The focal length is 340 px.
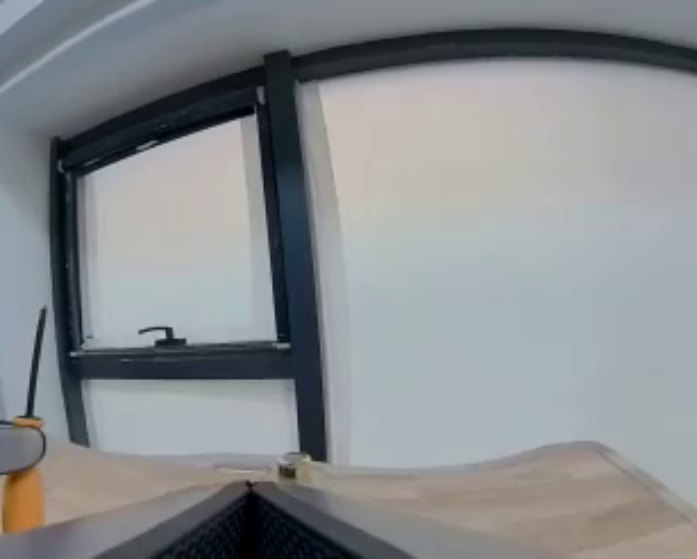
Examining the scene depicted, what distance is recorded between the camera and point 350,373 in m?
0.918

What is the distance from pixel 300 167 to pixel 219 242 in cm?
32.0

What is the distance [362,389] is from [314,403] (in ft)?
0.478

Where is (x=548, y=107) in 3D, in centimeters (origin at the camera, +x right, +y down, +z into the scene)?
(58.1, -48.2, 91.5)

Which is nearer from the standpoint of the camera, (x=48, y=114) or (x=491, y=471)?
(x=491, y=471)

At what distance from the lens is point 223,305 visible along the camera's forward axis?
3.078 ft

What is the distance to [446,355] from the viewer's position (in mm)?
905

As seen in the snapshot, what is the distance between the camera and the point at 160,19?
670 mm

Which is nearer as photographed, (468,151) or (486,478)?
(486,478)

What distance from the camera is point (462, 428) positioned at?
2.928 feet

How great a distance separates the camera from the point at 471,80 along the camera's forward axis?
3.058 ft

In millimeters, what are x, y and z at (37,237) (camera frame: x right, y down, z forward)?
(-1008, -165, 839)

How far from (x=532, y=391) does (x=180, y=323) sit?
3.348 feet

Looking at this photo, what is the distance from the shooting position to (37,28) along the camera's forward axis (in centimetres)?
63.5

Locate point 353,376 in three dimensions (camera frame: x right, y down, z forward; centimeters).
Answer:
(1.7, 26.0, 91.7)

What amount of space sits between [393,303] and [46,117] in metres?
1.257

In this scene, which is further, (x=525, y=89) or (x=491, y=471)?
(x=525, y=89)

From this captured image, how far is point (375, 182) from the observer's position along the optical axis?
0.938 m

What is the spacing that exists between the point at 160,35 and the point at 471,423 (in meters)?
1.299

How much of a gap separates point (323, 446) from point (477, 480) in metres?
0.445

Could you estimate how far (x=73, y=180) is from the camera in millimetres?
942
